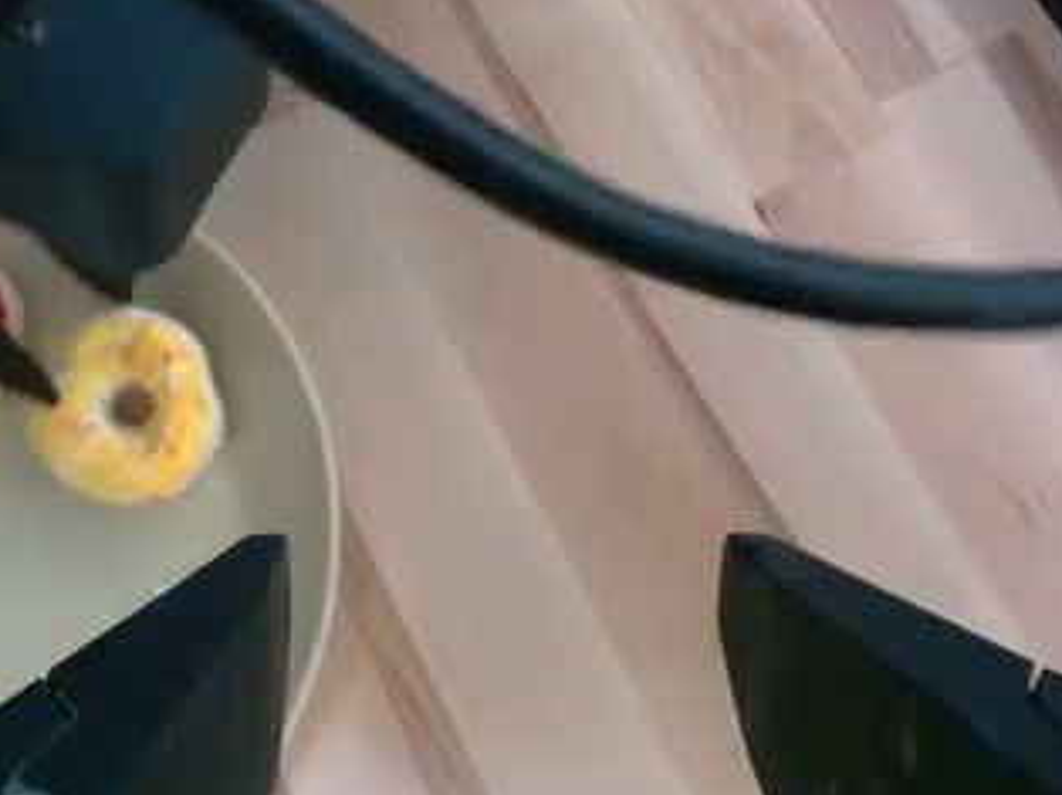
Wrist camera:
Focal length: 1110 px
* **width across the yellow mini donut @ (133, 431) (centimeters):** 4.4
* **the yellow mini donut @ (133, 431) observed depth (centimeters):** 28.0
